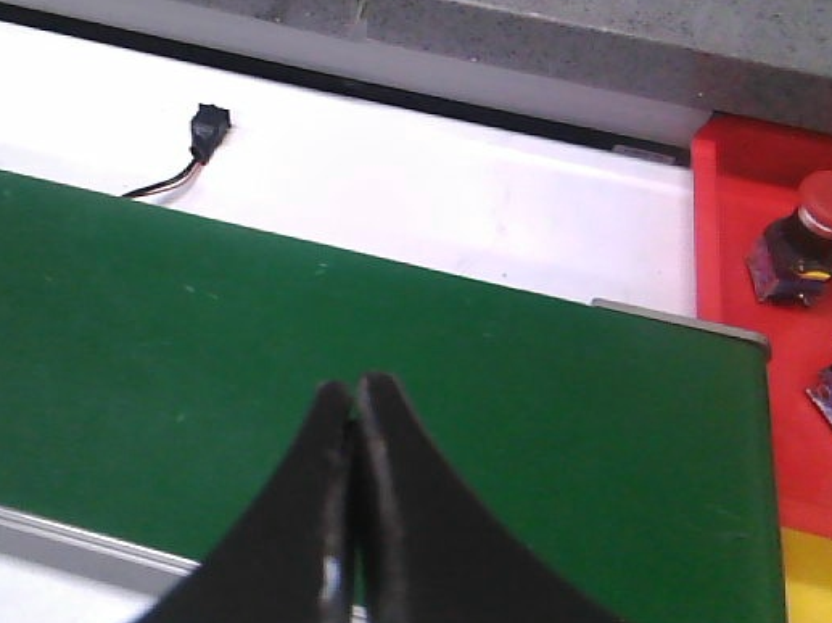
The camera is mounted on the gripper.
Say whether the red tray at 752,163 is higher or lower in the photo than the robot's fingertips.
Higher
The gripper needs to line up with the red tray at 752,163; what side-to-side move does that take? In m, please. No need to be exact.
Right: 0.24 meters
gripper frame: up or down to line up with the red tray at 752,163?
Down
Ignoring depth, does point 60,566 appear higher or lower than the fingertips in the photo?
Lower
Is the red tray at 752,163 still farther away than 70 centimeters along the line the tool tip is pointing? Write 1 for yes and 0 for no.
0
